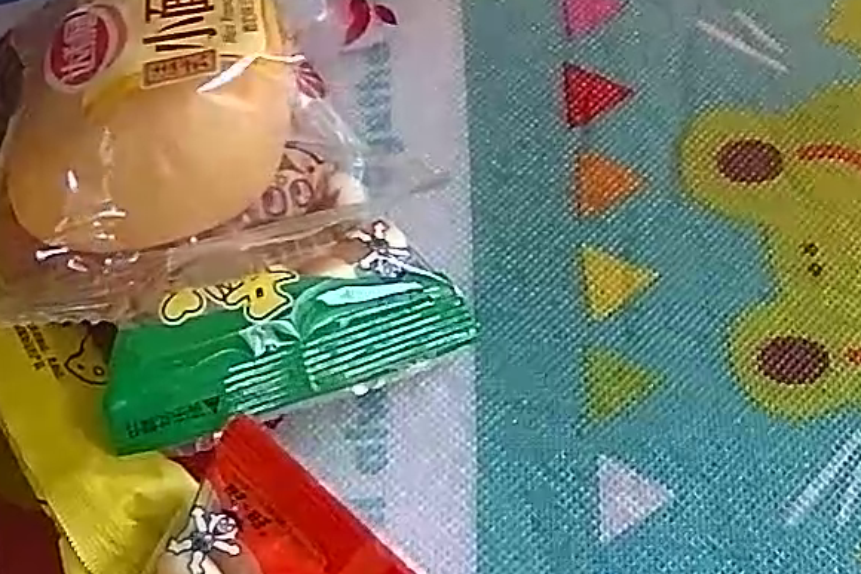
(1) Told to pick the object farther right in the photo, which should the robot choose: the green packet at (297,359) or the yellow packet at (60,419)?
Solution: The green packet
(2) If you stood behind the lens, would the yellow packet at (60,419) be on your right compared to the green packet at (297,359)?
Solution: No
